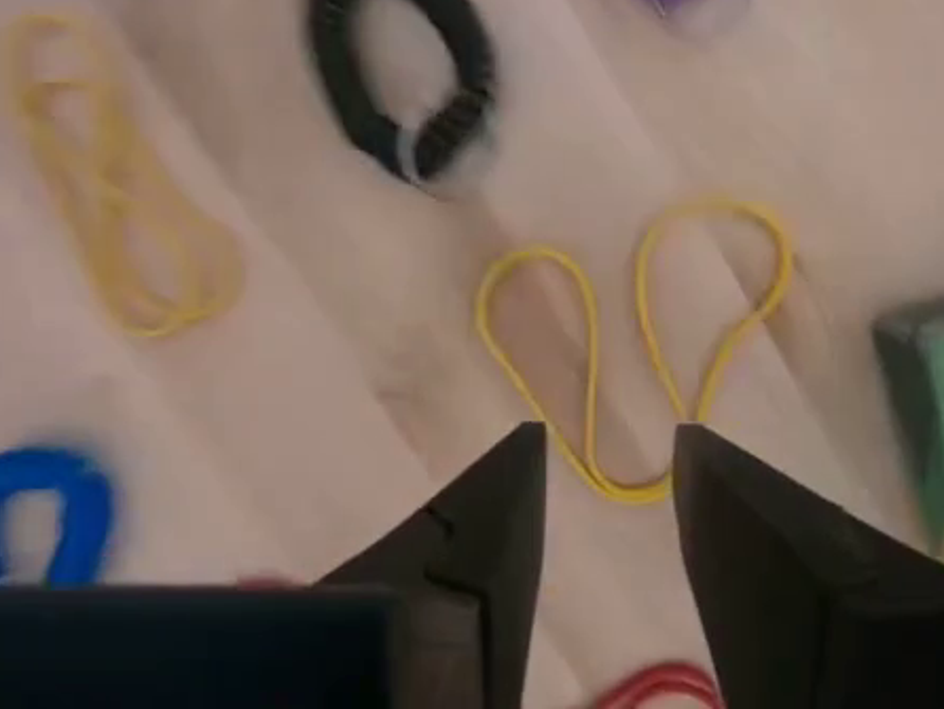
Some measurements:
The end effector points straight at the black coil at pixel (466,41) after shifting 0.031 m left and 0.063 m up.
The fingertips would come level with the black coil at pixel (466,41) after a forward move of 0.069 m.
